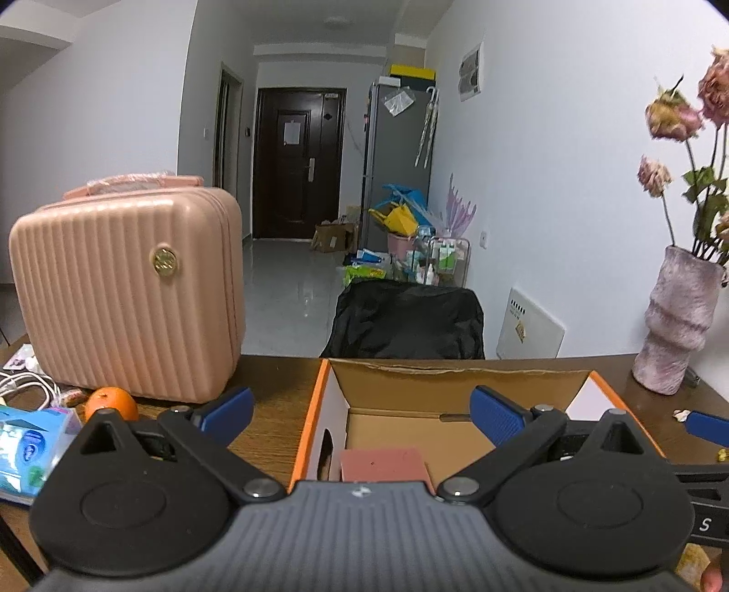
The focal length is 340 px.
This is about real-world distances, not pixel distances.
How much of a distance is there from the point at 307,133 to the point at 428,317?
152.77 inches

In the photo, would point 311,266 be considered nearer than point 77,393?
No

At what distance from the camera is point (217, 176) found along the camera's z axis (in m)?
3.141

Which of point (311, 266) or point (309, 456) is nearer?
point (309, 456)

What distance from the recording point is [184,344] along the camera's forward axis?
31.0 cm

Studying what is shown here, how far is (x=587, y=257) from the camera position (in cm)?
91.7

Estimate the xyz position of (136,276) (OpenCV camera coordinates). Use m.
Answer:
(-0.218, -0.028, 0.277)

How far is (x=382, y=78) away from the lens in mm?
2408

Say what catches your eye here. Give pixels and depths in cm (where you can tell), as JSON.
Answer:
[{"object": "pink sponge block", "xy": [383, 465], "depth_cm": 26.8}, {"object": "pink ribbed suitcase", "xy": [128, 292], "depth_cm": 28.1}, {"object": "tissue pack", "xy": [32, 449]}]

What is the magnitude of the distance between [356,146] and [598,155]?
389.7cm

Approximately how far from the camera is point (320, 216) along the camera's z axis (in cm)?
457.8

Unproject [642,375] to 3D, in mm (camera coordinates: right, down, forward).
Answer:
(488, 123, 436)

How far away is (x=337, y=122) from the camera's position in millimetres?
4077

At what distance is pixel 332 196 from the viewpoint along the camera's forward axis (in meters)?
4.485

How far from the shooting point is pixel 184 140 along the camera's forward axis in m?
2.138

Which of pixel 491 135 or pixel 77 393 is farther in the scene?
pixel 491 135

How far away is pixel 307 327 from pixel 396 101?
196.6 cm

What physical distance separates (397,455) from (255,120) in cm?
472.2
